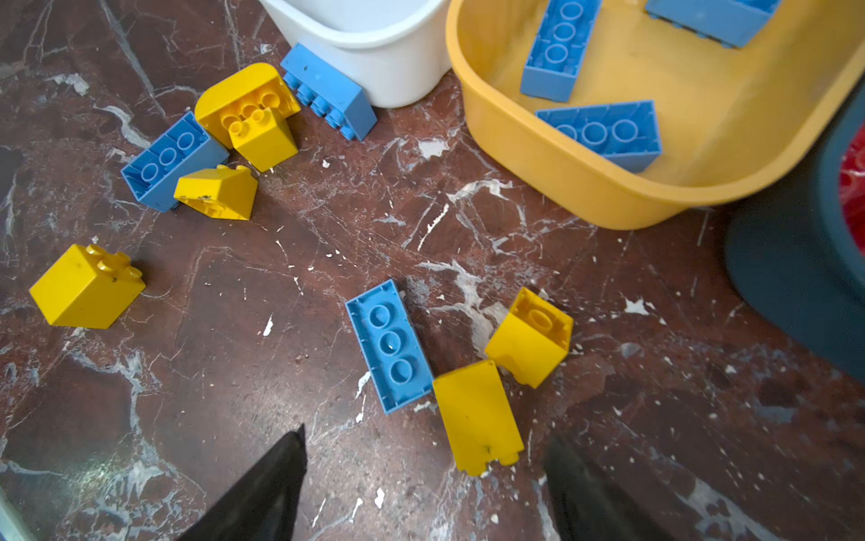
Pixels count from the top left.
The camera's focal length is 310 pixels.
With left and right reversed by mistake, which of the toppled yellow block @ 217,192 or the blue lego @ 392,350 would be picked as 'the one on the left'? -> the blue lego
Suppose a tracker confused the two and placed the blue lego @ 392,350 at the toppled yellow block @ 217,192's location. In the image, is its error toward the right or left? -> left
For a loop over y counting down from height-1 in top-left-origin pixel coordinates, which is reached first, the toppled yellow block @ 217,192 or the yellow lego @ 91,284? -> the yellow lego
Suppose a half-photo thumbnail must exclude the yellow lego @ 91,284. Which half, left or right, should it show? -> right
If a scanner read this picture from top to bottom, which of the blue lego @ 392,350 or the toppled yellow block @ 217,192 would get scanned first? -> the toppled yellow block
